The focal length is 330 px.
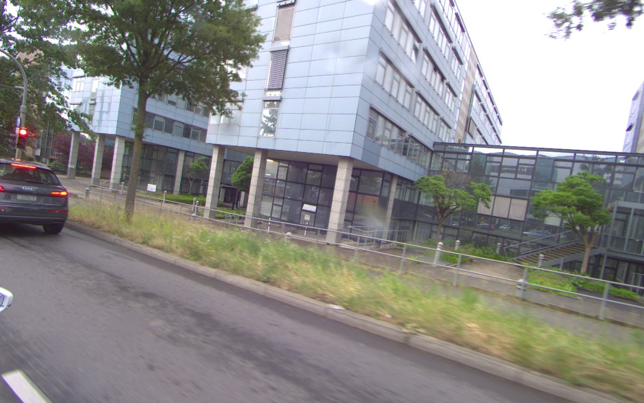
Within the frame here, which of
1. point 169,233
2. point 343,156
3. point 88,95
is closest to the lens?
point 169,233

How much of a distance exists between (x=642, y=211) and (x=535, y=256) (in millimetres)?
6737

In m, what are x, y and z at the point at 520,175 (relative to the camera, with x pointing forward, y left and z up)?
(27.99, -16.68, 2.89)

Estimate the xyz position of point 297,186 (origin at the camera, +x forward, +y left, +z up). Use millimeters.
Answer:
(29899, 2321, 2069)

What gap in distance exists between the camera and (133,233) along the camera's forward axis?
8461 mm

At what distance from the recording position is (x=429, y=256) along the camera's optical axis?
2047 cm

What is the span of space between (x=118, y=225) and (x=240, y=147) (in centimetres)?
1782

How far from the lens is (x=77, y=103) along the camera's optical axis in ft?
138

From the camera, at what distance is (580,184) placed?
792 inches

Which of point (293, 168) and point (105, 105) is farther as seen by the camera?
point (105, 105)

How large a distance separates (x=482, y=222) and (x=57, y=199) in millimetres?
29851

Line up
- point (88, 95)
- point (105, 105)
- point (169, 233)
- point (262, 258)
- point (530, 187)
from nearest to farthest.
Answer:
point (262, 258), point (169, 233), point (530, 187), point (105, 105), point (88, 95)

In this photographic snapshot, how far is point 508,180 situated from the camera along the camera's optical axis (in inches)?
1121

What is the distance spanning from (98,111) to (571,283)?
155 feet

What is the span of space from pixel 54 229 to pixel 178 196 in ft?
115

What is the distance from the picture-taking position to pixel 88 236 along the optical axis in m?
8.53

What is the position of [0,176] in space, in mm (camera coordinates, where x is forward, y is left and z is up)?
(6540, 6386, 642)

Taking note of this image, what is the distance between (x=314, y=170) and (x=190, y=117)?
77.0ft

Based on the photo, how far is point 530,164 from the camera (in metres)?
27.6

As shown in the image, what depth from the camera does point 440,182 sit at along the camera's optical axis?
21478 millimetres

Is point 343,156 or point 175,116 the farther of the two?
point 175,116

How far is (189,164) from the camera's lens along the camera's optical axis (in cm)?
4153

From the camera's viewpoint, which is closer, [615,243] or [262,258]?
[262,258]
